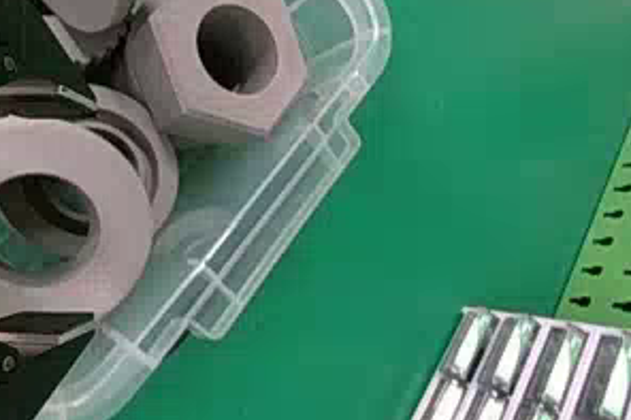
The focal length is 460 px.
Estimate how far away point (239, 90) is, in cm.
30.4
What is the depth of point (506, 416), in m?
0.38
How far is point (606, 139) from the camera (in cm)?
68.9
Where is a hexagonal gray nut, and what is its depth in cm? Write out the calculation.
Pixel: (182, 62)
Edge pixels: (139, 24), (295, 99)
Size in the image = sqrt((295 - 139)**2 + (99 - 24)**2) = 173 px
Real size ~ 9.3 cm
Depth = focal length * real size / size in the image = 460 * 9.3 / 173 = 24.7 cm
